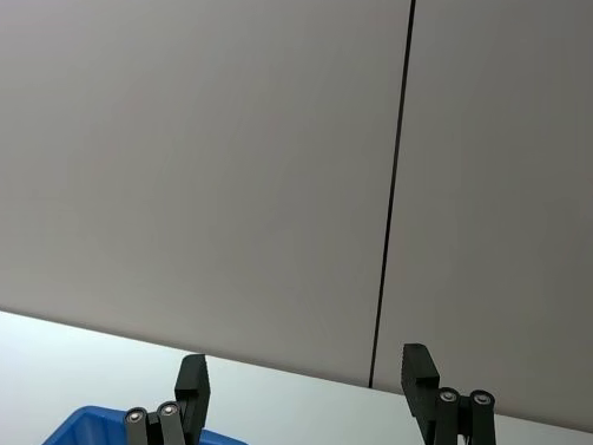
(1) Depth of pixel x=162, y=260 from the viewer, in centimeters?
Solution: 60.1 cm from the camera.
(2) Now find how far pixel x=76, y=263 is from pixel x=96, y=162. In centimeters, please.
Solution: That's roughly 15.9 cm.
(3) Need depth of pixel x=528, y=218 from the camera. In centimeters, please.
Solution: Its depth is about 46.2 cm.
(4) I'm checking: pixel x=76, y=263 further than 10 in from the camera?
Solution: yes
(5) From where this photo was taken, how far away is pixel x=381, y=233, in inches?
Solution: Roughly 20.1 in from the viewpoint.
